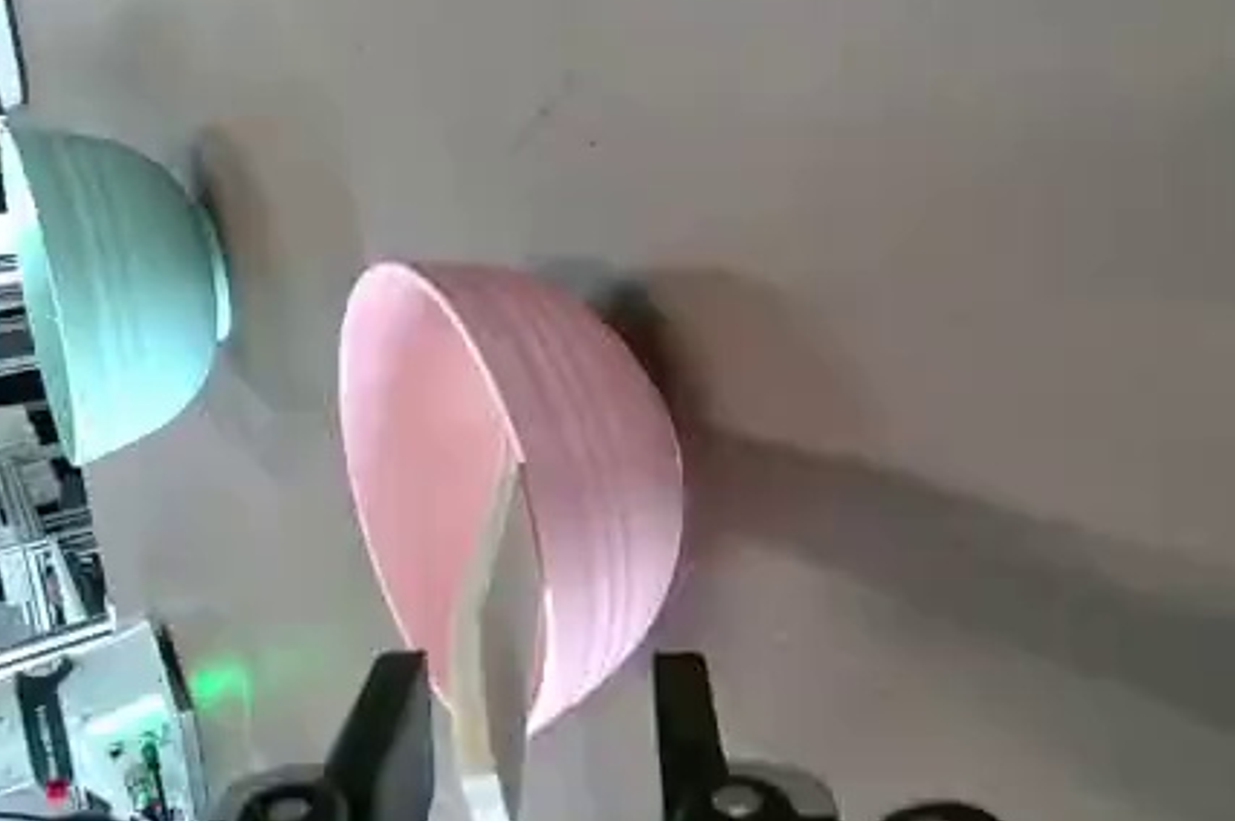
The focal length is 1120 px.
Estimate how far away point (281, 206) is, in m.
0.536
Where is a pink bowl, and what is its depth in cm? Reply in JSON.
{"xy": [539, 403], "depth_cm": 23.3}
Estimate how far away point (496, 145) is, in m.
0.334
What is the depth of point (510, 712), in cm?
14.2
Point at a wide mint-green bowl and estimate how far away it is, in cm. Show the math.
Location: (122, 264)
Edge pixels: (97, 141), (155, 430)
Apparent size = sqrt((155 - 97)**2 + (430 - 141)**2) = 295 px
Real size ~ 16.3 cm
Depth = focal length * real size / apparent size = 1120 * 16.3 / 295 = 61.9 cm
